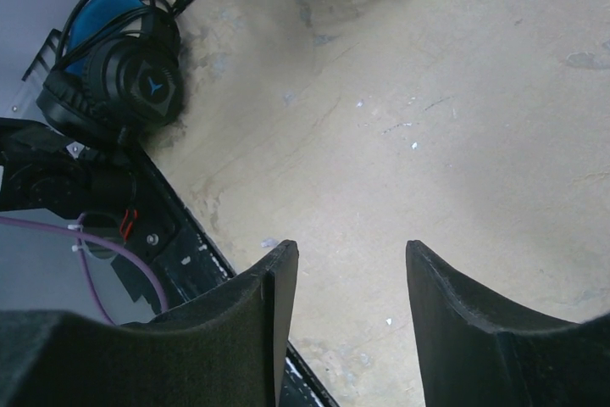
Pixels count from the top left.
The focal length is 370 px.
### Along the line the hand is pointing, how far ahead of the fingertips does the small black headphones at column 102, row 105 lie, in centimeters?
The axial distance from the jaws to the small black headphones at column 102, row 105 is 23.5 centimeters.

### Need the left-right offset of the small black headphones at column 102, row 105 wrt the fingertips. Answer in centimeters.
Taken left-right from the claw, the small black headphones at column 102, row 105 is located 25.8 centimeters left.

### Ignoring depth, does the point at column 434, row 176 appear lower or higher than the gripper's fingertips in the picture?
The point at column 434, row 176 is higher in the picture.

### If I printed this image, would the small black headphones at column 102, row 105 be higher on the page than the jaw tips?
Yes.

